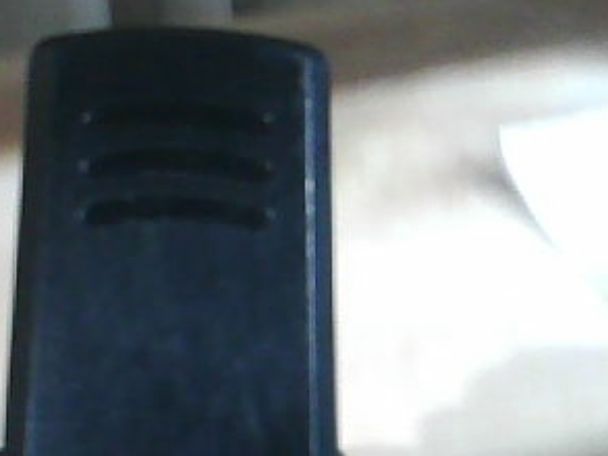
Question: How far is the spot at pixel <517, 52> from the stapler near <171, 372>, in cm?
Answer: ~44.5 cm.

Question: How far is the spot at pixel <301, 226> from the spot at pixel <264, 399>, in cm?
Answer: ~1.6 cm.

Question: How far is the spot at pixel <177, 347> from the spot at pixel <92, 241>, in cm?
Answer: ~1.2 cm.

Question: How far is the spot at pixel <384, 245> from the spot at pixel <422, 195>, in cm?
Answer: ~3.7 cm.

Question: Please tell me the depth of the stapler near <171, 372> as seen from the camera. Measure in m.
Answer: ~0.088 m.

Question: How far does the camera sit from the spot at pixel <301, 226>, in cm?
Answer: ~9.4 cm.

